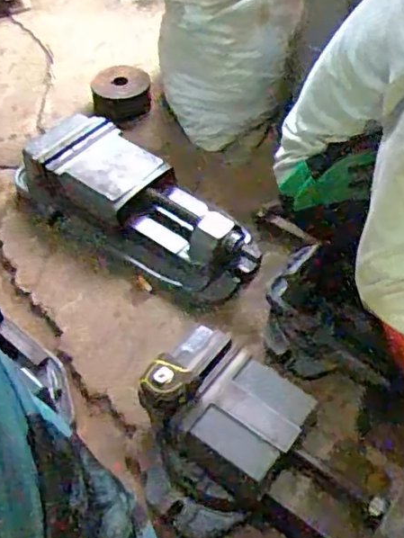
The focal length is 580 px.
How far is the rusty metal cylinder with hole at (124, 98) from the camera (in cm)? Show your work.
Opposite edges: (91, 95), (150, 95)
Physical size ~ 16.8 cm
Size in the image = 150 - 91 = 59 px
Depth = focal length * physical size / size in the image = 580 * 16.8 / 59 = 165.2 cm
